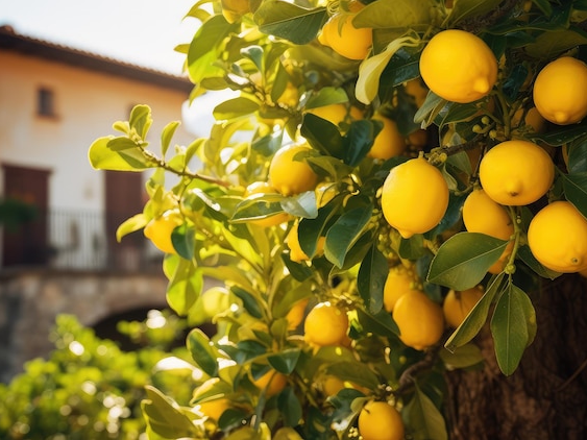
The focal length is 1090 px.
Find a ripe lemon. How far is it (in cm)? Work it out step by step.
Location: (488, 222)
Endpoints: (472, 191), (506, 264)
Size in the image = √((506 - 472)² + (264 - 191)²) = 81 px
Physical size ≈ 7.5 cm
Depth = focal length · physical size / size in the image = 1090 · 7.5 / 81 = 100.9 cm
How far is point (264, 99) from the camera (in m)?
1.279
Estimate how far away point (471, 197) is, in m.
1.041
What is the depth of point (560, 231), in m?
0.955
